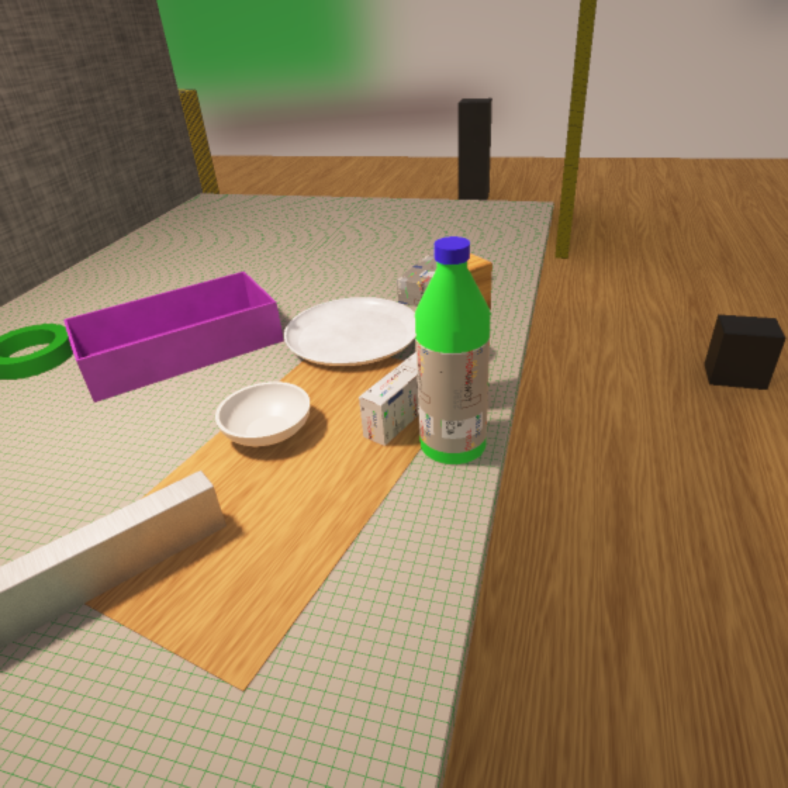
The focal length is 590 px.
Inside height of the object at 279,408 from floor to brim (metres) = 0.03
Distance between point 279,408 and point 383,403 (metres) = 0.14
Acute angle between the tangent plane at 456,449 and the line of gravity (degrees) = 0
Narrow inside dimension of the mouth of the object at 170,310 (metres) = 0.12
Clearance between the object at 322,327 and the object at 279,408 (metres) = 0.07
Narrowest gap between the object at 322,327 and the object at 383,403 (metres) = 0.07
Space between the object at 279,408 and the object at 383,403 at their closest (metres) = 0.06
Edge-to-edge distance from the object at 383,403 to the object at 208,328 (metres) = 0.23
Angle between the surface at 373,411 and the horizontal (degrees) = 89
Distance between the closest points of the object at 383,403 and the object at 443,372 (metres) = 0.02
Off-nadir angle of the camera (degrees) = 55
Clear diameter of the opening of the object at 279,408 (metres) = 0.09
